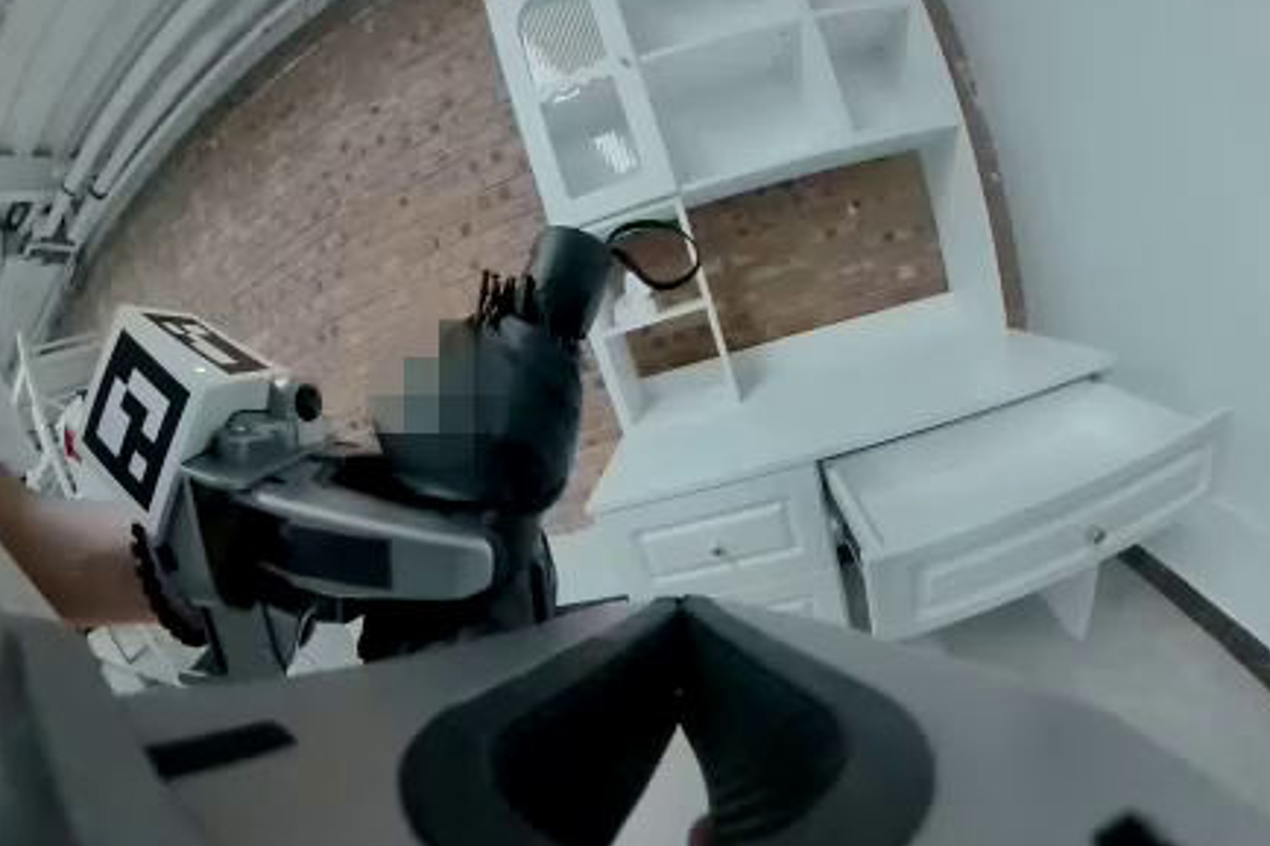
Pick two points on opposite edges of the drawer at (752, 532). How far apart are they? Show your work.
Real size ≈ 36.2 cm
Opposite edges: (625, 562), (822, 517)
Size in the image = √((822 − 625)² + (562 − 517)²) = 202 px
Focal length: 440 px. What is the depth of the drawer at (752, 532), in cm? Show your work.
Depth = focal length × real size ÷ size in the image = 440 × 36.2 ÷ 202 = 78.9 cm
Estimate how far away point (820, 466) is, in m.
0.713
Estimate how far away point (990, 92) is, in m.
1.050
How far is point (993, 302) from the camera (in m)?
0.975
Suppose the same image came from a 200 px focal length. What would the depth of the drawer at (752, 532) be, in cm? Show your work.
Depth = focal length × real size ÷ size in the image = 200 × 36.2 ÷ 202 = 35.8 cm
